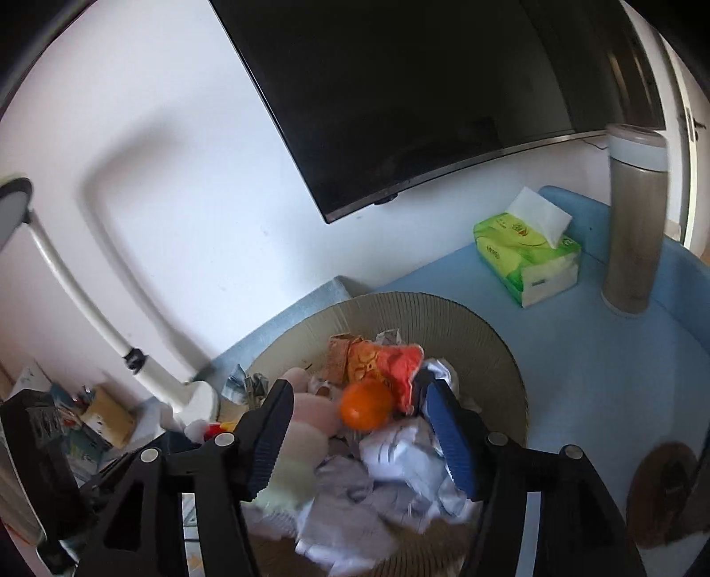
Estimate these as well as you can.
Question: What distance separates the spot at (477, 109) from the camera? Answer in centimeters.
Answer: roughly 20.9 centimeters

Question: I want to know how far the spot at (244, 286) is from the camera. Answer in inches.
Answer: roughly 14.7 inches

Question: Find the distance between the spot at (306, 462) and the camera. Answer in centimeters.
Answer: roughly 15.5 centimeters

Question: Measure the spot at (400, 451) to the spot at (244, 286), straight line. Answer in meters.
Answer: roughly 0.319 meters

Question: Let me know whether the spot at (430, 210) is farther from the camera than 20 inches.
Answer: no

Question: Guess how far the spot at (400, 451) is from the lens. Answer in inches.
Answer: roughly 5.9 inches

